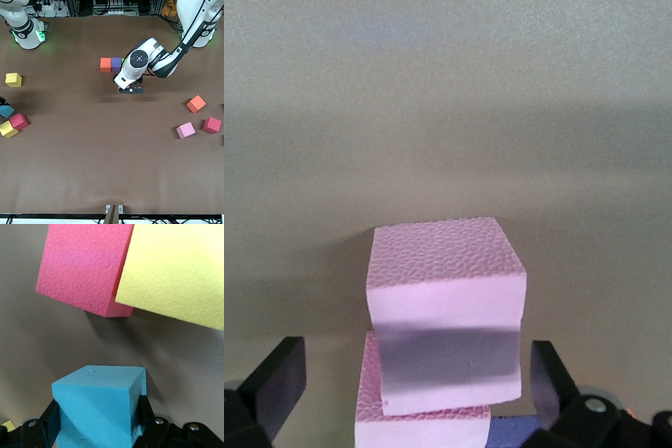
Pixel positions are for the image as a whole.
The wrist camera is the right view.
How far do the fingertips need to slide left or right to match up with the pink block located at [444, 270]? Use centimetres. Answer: 1.1 centimetres right
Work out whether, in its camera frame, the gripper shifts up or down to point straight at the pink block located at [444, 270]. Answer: up
